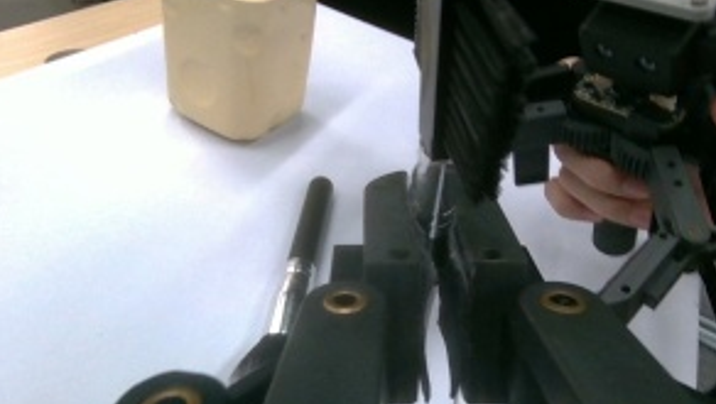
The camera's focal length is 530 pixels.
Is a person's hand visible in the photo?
Yes, part of a hand is visible on the right side.

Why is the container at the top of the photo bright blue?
It isn't blue; it's pale yellow or cream.

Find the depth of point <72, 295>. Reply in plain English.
The camera is 26.8 cm from point <72, 295>.

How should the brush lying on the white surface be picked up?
Grip it by its dark handle rather than by the bristles.

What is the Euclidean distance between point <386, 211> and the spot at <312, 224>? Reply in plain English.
Somewhere around 22.3 cm.

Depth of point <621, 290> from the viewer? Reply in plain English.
It's about 17.2 cm away.

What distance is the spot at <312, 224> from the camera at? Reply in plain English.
Roughly 31.3 cm from the viewpoint.

